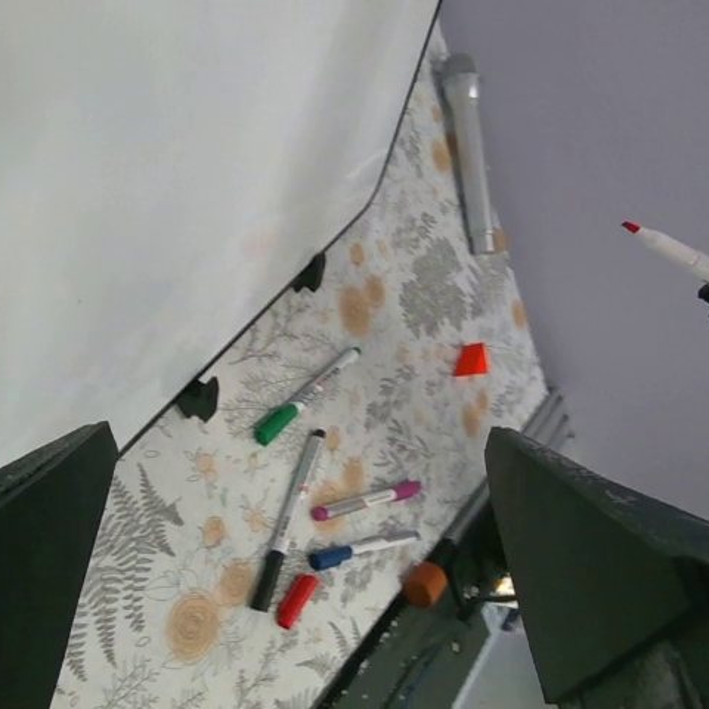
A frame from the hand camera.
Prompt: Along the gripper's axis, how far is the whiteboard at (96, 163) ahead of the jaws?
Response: 3.9 inches.

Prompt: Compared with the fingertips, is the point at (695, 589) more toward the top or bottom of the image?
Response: Bottom.

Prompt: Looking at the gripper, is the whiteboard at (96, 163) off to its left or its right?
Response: Left.

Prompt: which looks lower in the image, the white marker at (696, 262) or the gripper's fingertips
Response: The gripper's fingertips.

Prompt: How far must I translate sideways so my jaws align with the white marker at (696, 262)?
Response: Right by 6.5 inches.

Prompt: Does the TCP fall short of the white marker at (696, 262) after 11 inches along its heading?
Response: Nope.

